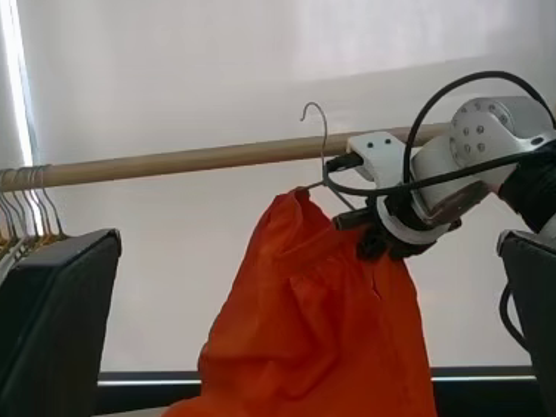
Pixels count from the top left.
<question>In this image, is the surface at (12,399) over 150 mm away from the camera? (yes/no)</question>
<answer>No</answer>
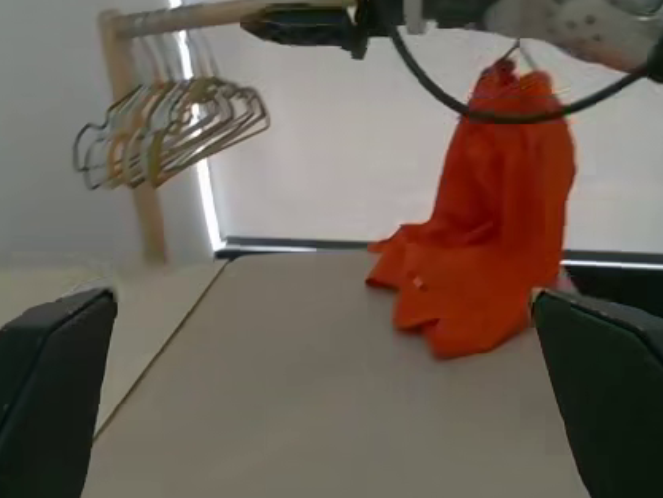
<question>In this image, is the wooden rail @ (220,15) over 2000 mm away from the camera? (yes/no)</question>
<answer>No</answer>
